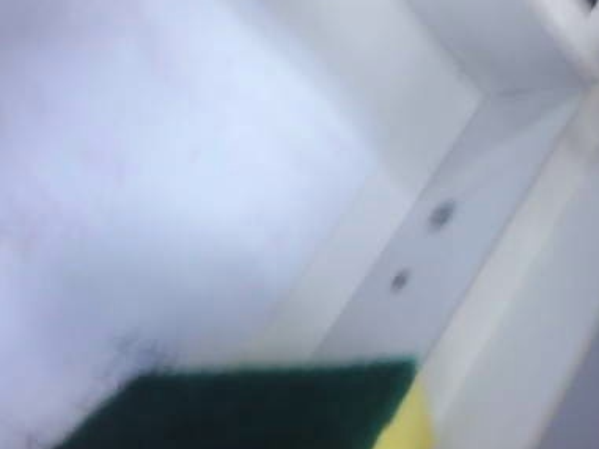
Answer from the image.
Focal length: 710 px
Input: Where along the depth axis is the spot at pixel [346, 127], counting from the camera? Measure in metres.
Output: 0.291
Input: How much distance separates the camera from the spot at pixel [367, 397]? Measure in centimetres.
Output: 20.0
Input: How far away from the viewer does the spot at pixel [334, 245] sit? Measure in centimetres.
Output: 29.2
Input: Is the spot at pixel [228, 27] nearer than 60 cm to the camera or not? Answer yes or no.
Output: yes
